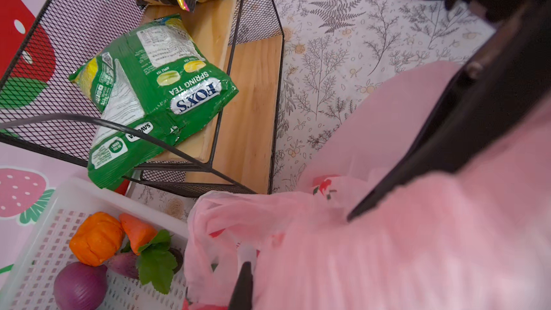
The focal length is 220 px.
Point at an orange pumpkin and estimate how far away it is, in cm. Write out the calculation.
Pixel: (95, 244)
Edges: (81, 224), (113, 254)
Size in pixels = sqrt((113 - 81)^2 + (254 - 224)^2) = 44 px
Actual size: about 6.7 cm
Distance from the camera = focal length * actual size / size in pixels = 220 * 6.7 / 44 = 33.5 cm
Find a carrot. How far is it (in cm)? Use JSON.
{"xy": [140, 231], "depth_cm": 30.3}
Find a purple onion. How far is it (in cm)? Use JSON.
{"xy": [79, 286], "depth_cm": 31.6}
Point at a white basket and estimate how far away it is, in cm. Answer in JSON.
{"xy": [135, 309], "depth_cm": 33.0}
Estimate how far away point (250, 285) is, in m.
0.08
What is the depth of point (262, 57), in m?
0.41
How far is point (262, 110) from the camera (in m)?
0.36
